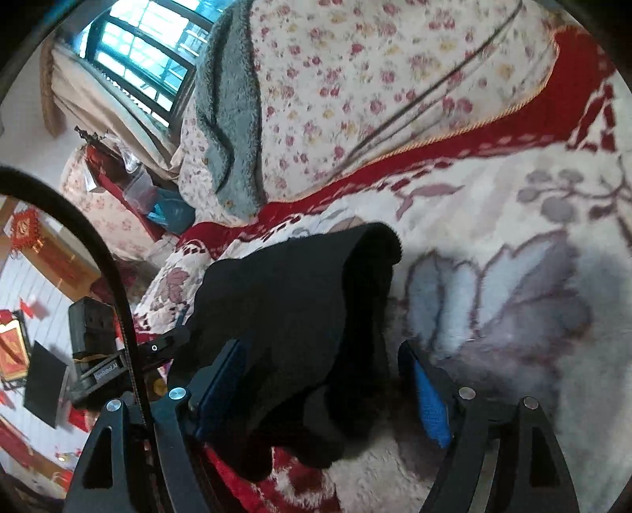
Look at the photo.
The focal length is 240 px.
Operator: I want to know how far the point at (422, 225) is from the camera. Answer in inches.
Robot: 7
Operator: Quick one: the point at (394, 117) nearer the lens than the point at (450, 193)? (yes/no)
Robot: no
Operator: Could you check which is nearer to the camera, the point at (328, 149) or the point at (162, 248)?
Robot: point at (328, 149)
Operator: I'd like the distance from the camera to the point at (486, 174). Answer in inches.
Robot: 7
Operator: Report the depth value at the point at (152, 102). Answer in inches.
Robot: 39
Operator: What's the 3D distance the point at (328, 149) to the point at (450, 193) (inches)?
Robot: 12
